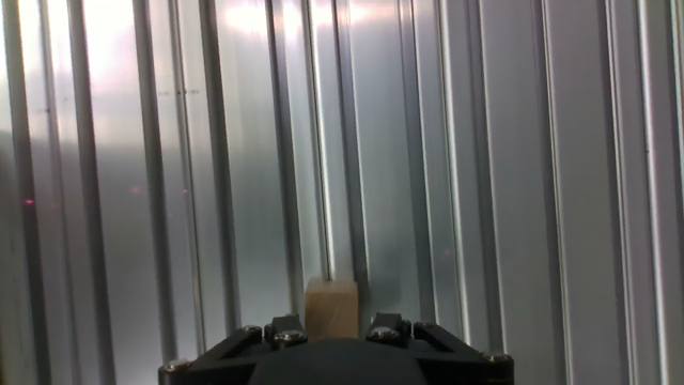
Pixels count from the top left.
distance camera to the surface at (554,52): 0.291 meters
distance between the surface at (168,191) and the surface at (580,303): 0.260 meters
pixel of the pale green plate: no pale green plate in this image
the block depth value: 0.269 meters
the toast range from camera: no toast in this image
